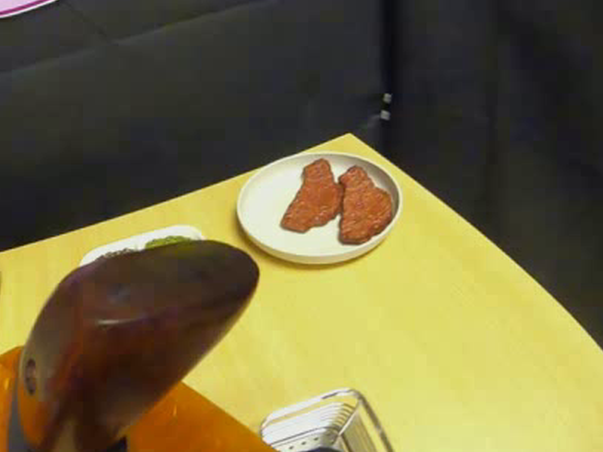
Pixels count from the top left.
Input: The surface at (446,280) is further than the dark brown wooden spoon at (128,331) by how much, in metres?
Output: Around 0.442m
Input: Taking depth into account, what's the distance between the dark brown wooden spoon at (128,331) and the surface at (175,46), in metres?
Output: Around 0.680m
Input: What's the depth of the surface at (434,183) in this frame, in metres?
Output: Around 1.031m
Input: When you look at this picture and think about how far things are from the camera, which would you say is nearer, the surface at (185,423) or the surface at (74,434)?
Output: The surface at (74,434)
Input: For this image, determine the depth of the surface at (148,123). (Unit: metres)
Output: Around 0.693m
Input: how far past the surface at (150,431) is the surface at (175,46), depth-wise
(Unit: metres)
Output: Around 0.546m
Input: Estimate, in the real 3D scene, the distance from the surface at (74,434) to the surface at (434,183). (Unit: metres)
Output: Around 1.023m
